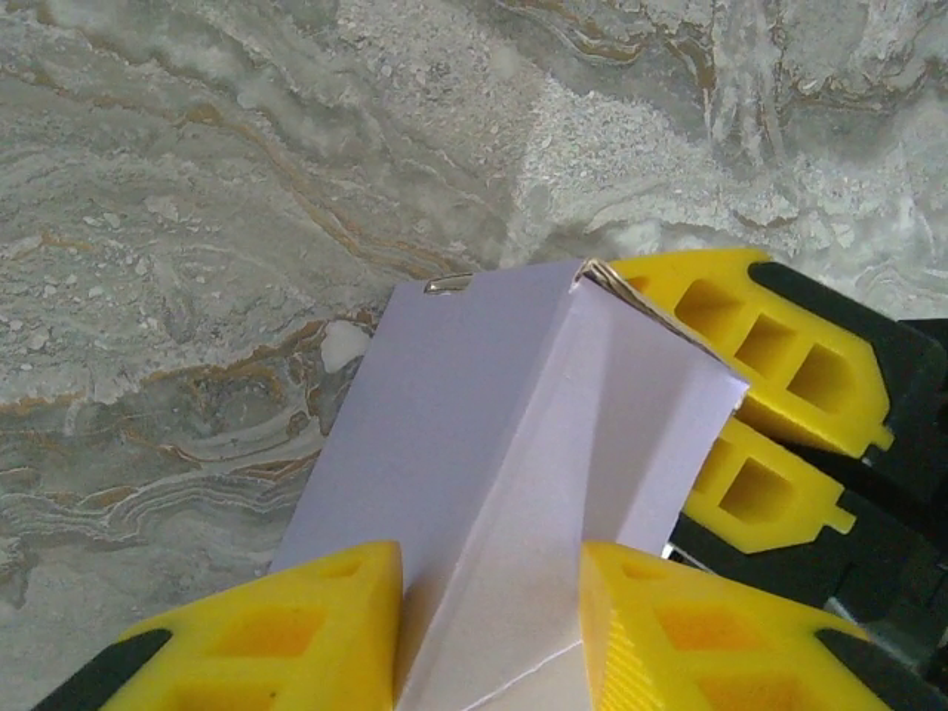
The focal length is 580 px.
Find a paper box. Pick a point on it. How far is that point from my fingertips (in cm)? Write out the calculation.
Where the fingertips would meet: pixel (489, 575), depth ≈ 9.3 cm
Paper box: pixel (514, 391), depth ≈ 9.4 cm
Ahead = object depth - fingertip depth = 9.4 - 9.3 = 0.1 cm
Right of the fingertips ≈ 0.4 cm
Down from the fingertips ≈ -2.9 cm
Total distance = √(ahead² + right² + down²) = √(0.1² + 0.4² + (-2.9)²) = 2.9 cm
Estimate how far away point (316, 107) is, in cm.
20.6
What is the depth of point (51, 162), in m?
0.181
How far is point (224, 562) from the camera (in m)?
0.208
